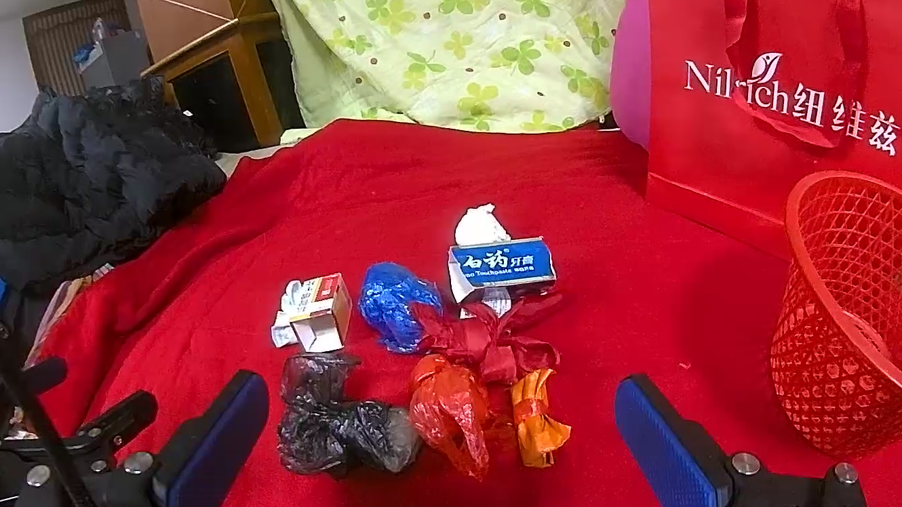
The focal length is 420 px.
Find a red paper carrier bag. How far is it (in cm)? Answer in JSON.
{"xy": [742, 43], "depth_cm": 29.8}
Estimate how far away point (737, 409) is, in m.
0.246
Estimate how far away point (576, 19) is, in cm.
89.2
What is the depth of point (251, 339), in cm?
45.4
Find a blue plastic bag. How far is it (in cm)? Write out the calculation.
Position in the image: (388, 291)
Edge pixels: (381, 333), (413, 274)
Apparent span = √((413 − 381)² + (333 − 274)²) = 67 px
Real span ≈ 6.1 cm
Distance from the camera = focal length × real span / apparent span = 420 × 6.1 / 67 = 38.2 cm
